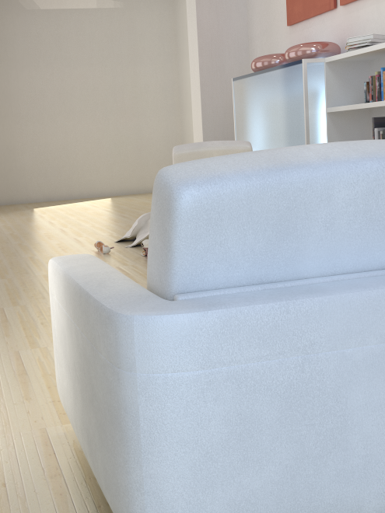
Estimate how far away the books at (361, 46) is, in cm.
615.2
